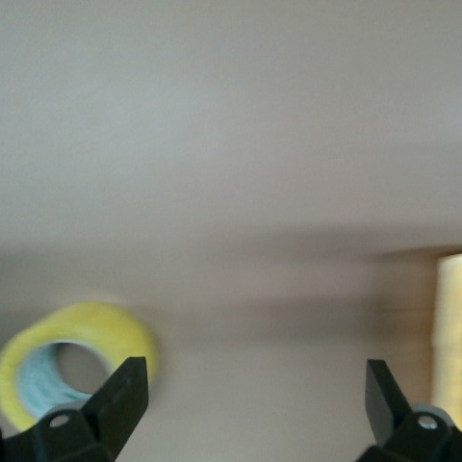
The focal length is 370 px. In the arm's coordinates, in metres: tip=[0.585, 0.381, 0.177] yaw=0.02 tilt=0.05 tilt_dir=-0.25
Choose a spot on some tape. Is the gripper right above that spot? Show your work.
Tape: at (29, 387)
Going straight down, the gripper lands at: (262, 272)
Offset right in the image ~ -0.202 m
Offset up in the image ~ -0.089 m
Image right, in the arm's axes = (cos(yaw), sin(yaw)) = (cos(0.02), sin(0.02)) = (1.000, 0.020)
Image up, in the arm's axes = (-sin(yaw), cos(yaw)) = (-0.020, 1.000)
Move = offset right * image right + offset up * image up = -0.202 * (1.000, 0.020) + (-0.089) * (-0.020, 1.000) = (-0.200, -0.093) m
Target = tip + move = (0.585, 0.381) + (-0.200, -0.093) = (0.385, 0.288) m
Distance to move = sqrt((-0.200)**2 + (-0.093)**2) = 0.221 m
Lined up (within 0.02 m)? 0.221 >= 0.02, so no
